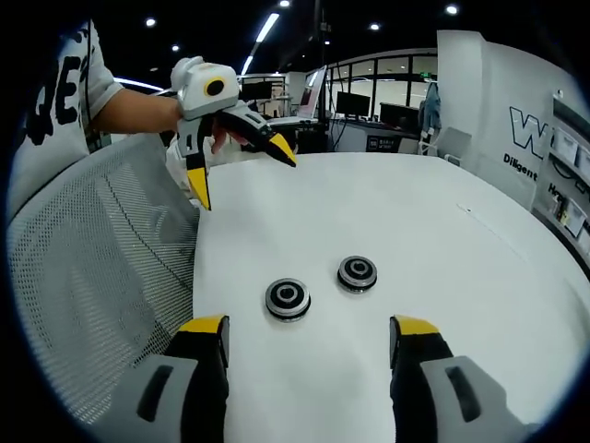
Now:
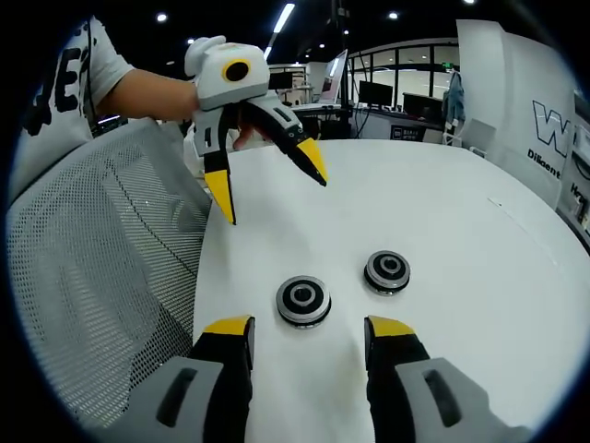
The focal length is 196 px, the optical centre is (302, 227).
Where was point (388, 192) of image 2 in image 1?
[360, 203]
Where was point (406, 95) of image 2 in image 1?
[383, 105]
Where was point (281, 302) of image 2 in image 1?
[269, 299]
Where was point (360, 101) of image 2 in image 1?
[338, 111]
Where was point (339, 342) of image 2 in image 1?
[320, 334]
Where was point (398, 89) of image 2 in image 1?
[375, 100]
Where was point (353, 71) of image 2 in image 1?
[332, 81]
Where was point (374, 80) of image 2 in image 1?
[352, 91]
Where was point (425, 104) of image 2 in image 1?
[401, 114]
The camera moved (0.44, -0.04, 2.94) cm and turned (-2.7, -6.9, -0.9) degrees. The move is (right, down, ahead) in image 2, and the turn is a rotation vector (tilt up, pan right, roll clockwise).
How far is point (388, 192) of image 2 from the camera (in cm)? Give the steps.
Match in image 1: (360, 203)
Lens distortion: too large to triangulate
Estimated depth ≈ 30.9 cm
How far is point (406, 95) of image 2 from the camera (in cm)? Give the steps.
Match in image 1: (383, 105)
Lens distortion: too large to triangulate
Estimated depth ≈ 233.5 cm
